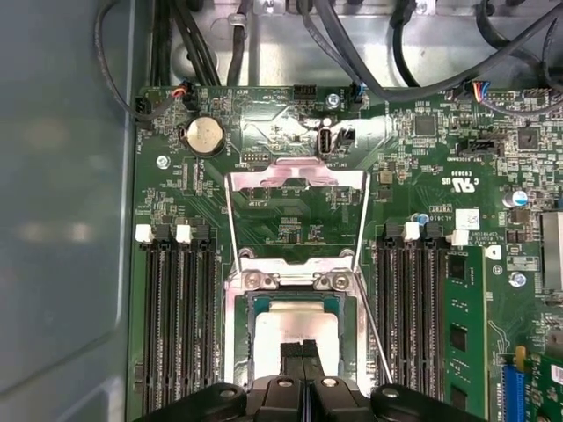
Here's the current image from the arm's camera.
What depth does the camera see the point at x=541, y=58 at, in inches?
7.6 inches
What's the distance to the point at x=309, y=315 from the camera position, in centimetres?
18.0 centimetres
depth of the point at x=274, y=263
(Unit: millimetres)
183 millimetres
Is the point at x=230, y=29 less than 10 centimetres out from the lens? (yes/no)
No
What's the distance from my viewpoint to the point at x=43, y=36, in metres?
0.123 metres
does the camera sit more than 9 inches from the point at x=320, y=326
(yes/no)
No
